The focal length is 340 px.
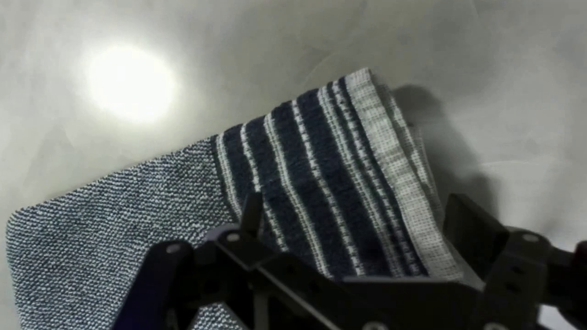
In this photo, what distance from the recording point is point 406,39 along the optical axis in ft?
0.69

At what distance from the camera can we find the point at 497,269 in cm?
9.2

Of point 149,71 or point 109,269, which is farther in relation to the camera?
point 149,71

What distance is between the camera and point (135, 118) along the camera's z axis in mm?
284

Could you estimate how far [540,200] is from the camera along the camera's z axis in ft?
0.61

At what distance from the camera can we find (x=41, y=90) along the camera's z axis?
0.32 meters

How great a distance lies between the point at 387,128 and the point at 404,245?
0.06 m

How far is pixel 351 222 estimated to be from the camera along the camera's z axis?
187 mm

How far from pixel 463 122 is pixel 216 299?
16.8cm

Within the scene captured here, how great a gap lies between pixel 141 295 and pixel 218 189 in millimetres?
133

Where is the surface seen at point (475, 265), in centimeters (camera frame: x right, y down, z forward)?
(7.2, 4.0, 13.5)

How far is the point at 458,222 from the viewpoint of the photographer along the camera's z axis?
14.8 centimetres

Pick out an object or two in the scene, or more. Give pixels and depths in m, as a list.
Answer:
- pale hem [398,170]: 0.177 m

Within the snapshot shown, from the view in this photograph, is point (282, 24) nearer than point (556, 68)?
No

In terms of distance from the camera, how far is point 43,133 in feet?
1.06

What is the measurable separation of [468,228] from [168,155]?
194 millimetres

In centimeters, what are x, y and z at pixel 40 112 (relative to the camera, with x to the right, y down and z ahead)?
(-24.5, -5.2, 32.5)

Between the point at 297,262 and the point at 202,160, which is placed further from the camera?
the point at 202,160
